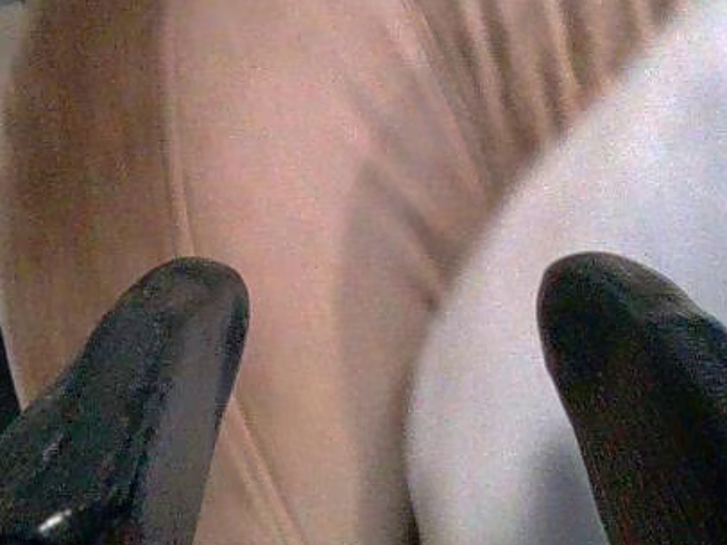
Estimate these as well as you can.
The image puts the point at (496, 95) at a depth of forty-six centimetres.
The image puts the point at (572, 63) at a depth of forty-seven centimetres.
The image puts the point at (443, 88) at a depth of forty-four centimetres.
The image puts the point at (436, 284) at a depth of forty-two centimetres.
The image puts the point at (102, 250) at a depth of twenty-seven centimetres.
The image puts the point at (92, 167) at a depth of twenty-eight centimetres.
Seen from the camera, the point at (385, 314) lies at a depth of thirty-six centimetres.
